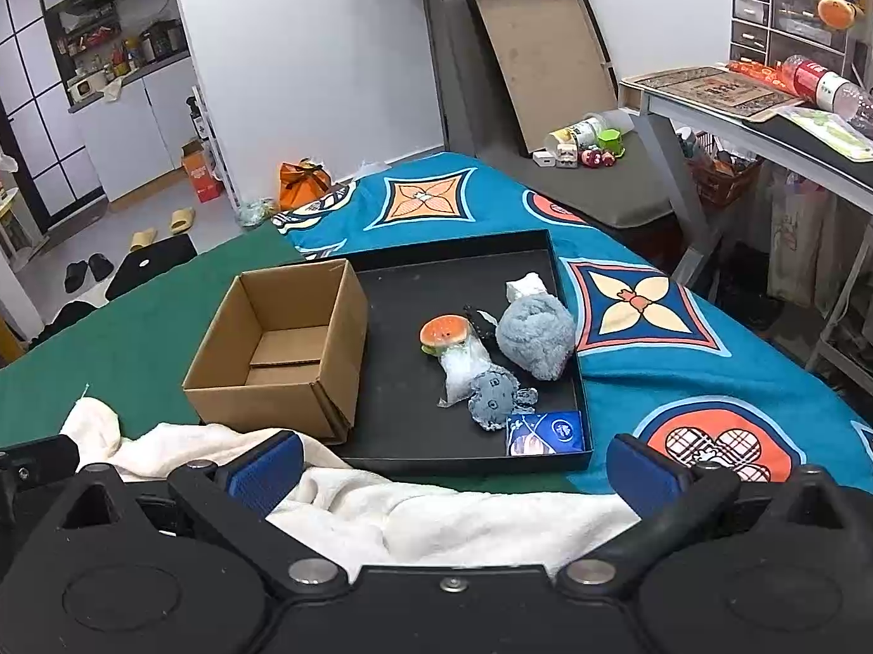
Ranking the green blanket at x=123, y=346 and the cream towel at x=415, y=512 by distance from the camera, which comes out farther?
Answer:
The green blanket.
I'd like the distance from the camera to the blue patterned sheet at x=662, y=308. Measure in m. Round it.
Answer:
About 0.54 m.
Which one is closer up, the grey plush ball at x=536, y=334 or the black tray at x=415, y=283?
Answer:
The grey plush ball.
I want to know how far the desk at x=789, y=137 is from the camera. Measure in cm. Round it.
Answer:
About 39 cm.
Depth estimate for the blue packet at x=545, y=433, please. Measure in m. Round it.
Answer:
About 0.42 m.
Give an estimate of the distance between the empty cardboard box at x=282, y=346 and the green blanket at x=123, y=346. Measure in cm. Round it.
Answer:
About 35 cm.
